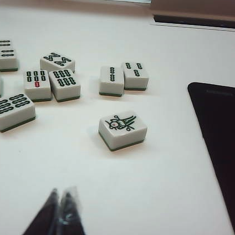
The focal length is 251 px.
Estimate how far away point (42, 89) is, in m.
0.316
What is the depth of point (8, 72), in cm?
37.7
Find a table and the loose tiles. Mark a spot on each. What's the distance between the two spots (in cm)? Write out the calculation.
Table: pixel (85, 184), depth ≈ 23.5 cm
Loose tiles: pixel (11, 112), depth ≈ 27.5 cm
Offset across the image ≈ 10.4 cm
Depth offset = 27.5 - 23.5 = 4.0 cm
Total distance = sqrt(offset across the image^2 + depth offset^2) = sqrt(10.4^2 + 4.0^2) = 11.1 cm
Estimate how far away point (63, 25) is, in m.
0.532
